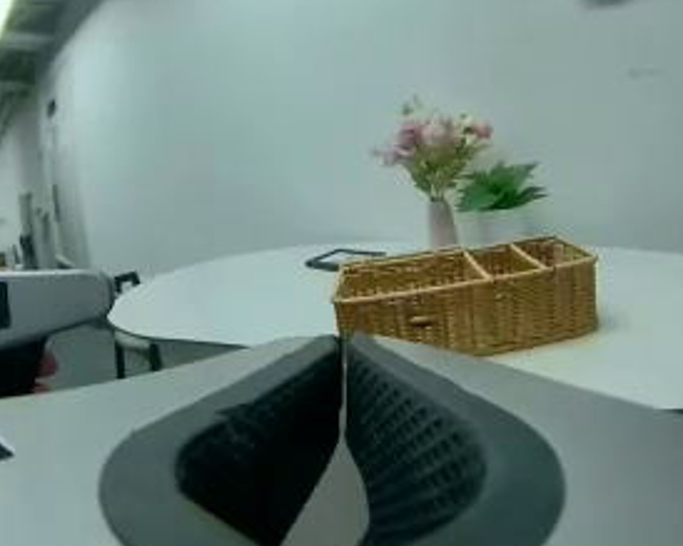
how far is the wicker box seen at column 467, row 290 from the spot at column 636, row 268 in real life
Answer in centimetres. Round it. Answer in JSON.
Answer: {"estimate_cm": 38}
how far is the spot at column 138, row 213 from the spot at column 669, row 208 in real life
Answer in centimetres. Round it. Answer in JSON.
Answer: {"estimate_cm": 214}
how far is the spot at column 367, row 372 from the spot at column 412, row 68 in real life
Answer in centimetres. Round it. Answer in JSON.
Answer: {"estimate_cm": 94}
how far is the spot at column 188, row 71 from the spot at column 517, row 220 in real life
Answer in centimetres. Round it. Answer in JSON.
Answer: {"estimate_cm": 139}
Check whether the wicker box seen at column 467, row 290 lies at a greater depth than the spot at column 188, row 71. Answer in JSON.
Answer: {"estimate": false}
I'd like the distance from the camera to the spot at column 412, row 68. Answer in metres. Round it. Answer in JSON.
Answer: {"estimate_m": 0.86}
